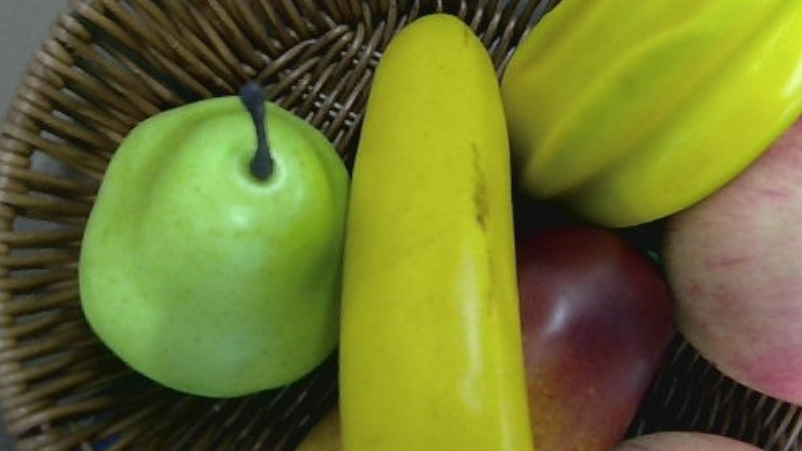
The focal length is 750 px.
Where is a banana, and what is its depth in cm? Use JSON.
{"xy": [437, 446], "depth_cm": 14.3}
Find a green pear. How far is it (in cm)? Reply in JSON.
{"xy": [210, 255], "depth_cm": 15.3}
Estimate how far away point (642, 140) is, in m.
0.183
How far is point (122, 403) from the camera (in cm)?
19.9
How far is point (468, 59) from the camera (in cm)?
18.7
